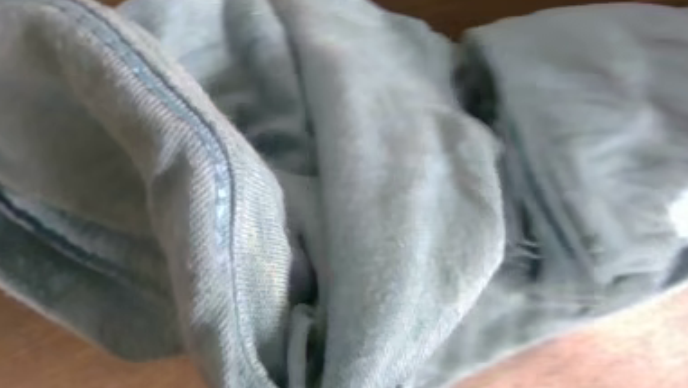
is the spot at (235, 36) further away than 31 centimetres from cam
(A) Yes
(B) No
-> B
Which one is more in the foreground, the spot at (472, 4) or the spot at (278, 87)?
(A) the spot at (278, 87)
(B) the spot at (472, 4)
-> A
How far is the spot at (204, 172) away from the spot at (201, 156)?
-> 0.3 centimetres
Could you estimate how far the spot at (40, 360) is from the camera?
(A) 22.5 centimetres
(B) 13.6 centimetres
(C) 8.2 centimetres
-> A
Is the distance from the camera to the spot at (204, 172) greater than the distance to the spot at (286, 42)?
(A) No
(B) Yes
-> A
